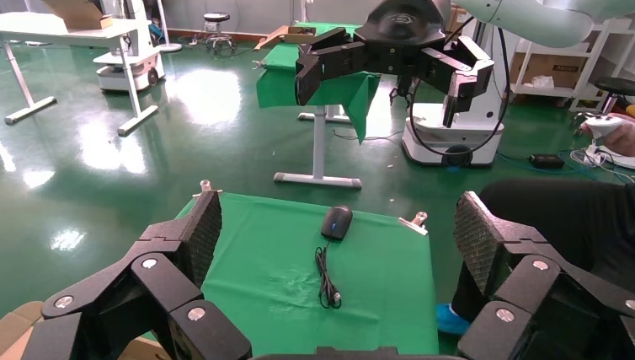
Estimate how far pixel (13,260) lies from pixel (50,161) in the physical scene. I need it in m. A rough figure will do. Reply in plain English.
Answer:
The actual distance between pixel (50,161) and pixel (13,260) is close to 1.0 metres.
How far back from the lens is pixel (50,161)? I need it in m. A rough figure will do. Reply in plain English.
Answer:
From the viewpoint of this photo, pixel (50,161) is 2.4 metres away.
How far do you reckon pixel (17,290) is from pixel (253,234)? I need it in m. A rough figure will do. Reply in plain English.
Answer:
The real-world distance between pixel (17,290) and pixel (253,234) is approximately 1.4 metres.
